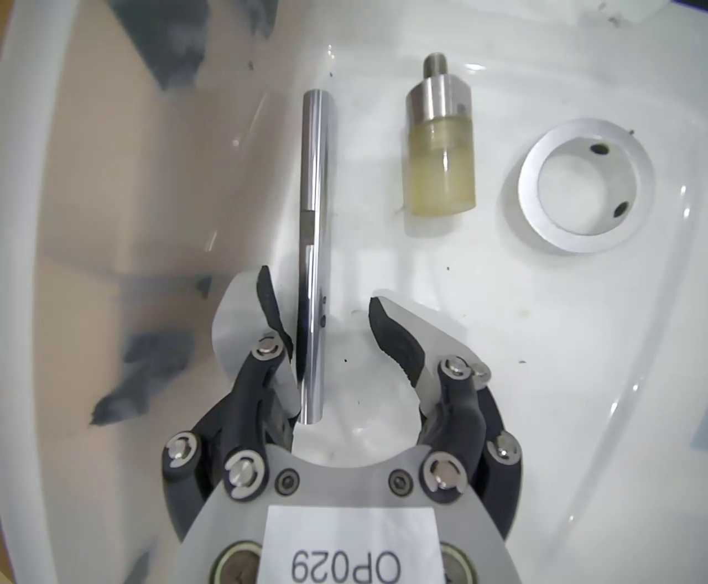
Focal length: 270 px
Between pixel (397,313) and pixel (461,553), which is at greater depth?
Pixel (397,313)
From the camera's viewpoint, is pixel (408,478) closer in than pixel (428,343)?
Yep
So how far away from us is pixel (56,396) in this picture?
Approximately 7.2 cm
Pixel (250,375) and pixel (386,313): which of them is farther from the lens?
Pixel (386,313)
